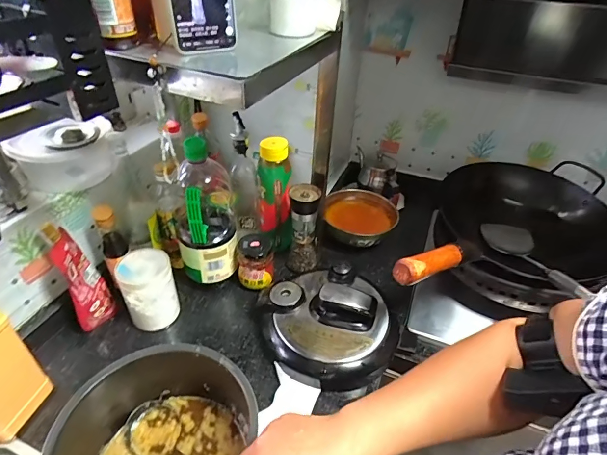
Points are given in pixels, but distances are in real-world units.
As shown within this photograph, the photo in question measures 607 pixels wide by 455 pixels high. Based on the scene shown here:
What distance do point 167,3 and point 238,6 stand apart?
0.19 m

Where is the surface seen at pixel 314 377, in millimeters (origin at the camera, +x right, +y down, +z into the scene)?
(16, 230, 590)

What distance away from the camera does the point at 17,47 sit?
0.37 metres

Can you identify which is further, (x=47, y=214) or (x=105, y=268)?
(x=105, y=268)

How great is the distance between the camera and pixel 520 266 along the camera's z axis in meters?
0.62

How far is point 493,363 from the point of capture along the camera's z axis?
350 mm

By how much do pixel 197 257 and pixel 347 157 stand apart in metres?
0.58

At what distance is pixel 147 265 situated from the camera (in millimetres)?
659

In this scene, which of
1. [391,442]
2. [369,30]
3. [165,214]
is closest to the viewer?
[391,442]

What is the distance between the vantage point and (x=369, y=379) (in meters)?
0.61

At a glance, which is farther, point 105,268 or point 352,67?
point 352,67

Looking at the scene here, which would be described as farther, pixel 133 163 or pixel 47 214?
pixel 133 163

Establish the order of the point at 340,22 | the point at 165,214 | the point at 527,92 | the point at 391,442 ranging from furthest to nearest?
the point at 527,92, the point at 165,214, the point at 340,22, the point at 391,442

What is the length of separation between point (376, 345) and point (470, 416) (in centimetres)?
27.9

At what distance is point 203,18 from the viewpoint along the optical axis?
1.390 feet

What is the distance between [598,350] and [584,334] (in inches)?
0.64

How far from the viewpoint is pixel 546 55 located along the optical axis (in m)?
0.72

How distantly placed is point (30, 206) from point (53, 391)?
0.921ft

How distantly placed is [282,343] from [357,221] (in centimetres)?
36.4

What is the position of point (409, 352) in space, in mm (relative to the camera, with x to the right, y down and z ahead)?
(178, 209, 645)

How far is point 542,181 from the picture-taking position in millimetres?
772

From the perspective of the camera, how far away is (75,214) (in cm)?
65.0

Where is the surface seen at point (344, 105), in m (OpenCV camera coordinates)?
(0.107, -0.320, 1.009)
